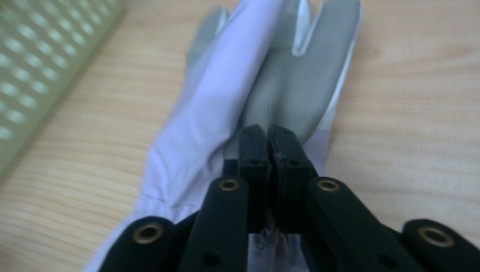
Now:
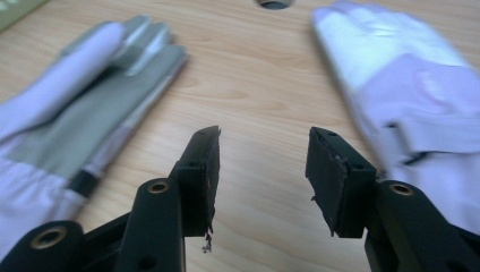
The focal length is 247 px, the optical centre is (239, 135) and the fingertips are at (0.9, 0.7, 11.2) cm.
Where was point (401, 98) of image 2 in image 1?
out of view
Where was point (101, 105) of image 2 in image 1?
[288, 96]
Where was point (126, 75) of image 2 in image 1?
[294, 54]
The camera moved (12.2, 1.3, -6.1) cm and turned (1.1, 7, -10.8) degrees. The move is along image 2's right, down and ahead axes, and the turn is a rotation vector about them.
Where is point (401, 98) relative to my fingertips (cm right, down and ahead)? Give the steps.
Match in image 1: out of view, so can't triangulate
Depth ≈ 17.5 cm
Right of the camera = (x - centre x) · depth / focal length = (401 - 239) · 17.5 / 247 = 11.5 cm
Down from the camera = (y - centre y) · depth / focal length = (98 - 135) · 17.5 / 247 = -2.6 cm
Offset = (right, down, depth) - fingertips = (11.5, -2.6, 17.5) - (0.9, 0.7, 11.2) = (10.6, -3.3, 6.3) cm
Is that point where the fingertips would close? no
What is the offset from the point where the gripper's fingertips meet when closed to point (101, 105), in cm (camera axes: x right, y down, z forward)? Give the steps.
Match in image 1: (288, 96)
Lens distortion: small
Corrected for the turn = (288, 96) rotated by (-1.1, -7, 10.8) degrees = (263, 108)
Shift in x = 263 - 101 = 162 px
Pixels from centre = 263 - 239 = 24 px
Depth = (focal length · move right - pixels from centre · move ahead) / shift = (247 · 12.2 - 24 · (-6.1)) / 162 = (3013.4 - (-146.4)) / 162 = 3159.8 / 162 = 19.5 cm
Right of the camera = (x - centre x) · depth / focal length = (101 - 239) · 19.5 / 247 = -10.9 cm
Down from the camera = (y - centre y) · depth / focal length = (105 - 135) · 19.5 / 247 = -2.4 cm
Offset = (right, down, depth) - fingertips = (-10.9, -2.4, 19.5) - (0.9, 0.7, 11.2) = (-11.8, -3.1, 8.3) cm
Is that point where the fingertips would close? no
